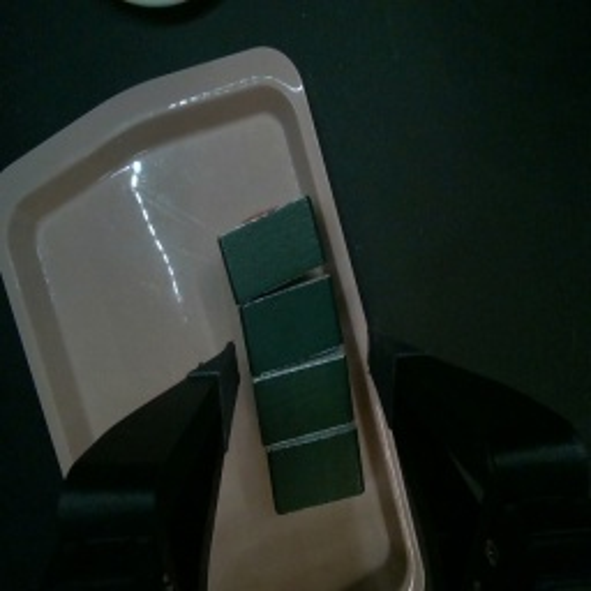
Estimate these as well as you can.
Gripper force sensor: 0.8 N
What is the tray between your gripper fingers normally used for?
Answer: Holding or carrying things.
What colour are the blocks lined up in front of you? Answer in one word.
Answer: Green
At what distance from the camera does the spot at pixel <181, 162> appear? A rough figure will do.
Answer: 17 centimeters
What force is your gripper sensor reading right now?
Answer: My gripper force sensor reads 0.8 N.
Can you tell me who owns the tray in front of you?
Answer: No, I can't tell.
